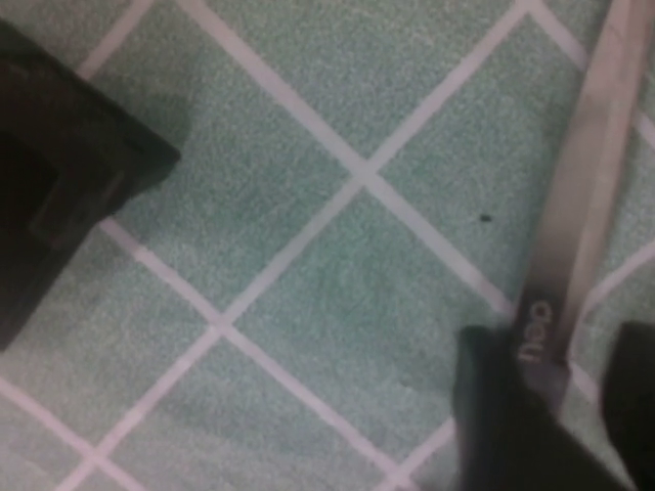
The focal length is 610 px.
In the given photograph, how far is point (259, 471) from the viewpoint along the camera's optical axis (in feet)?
0.433

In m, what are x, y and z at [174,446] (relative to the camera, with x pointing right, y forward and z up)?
(-0.030, 0.131, -0.041)

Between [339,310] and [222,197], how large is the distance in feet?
0.105

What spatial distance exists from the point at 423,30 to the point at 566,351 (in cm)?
6.7

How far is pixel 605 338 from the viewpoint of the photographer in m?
0.123

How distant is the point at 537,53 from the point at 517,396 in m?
0.062

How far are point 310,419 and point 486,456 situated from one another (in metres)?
0.062

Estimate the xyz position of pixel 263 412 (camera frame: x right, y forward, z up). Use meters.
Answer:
(-0.012, 0.129, -0.034)

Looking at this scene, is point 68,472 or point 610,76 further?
point 68,472

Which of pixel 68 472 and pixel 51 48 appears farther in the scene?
pixel 68 472

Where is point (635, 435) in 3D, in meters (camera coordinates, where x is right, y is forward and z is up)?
(0.056, 0.111, -0.033)

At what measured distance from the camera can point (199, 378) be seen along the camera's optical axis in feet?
0.418

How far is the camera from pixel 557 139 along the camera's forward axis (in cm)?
11.5

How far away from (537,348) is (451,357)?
1.7 cm

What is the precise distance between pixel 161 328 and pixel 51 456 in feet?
0.125

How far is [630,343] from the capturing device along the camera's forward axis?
0.369 feet

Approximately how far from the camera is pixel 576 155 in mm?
112

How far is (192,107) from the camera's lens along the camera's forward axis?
11.4 centimetres

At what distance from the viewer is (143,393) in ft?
0.421

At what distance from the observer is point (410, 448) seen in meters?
0.130
